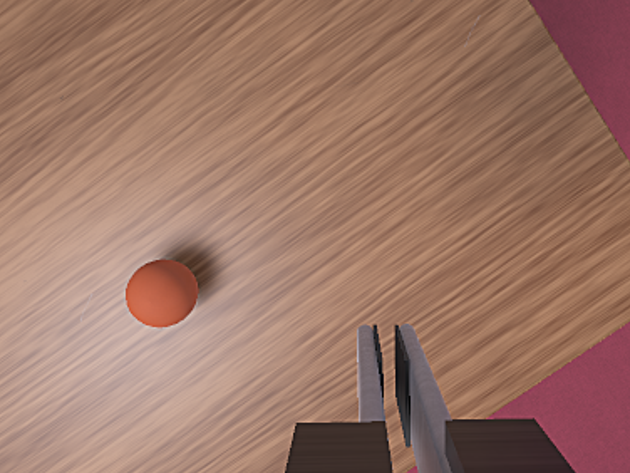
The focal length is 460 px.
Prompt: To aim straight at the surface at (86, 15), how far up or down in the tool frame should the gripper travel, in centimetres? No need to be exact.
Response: The surface at (86, 15) is 15cm up.

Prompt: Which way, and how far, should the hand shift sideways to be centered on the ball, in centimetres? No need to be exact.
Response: From here, 12cm left.

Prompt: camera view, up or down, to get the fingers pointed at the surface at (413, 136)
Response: Should be up.

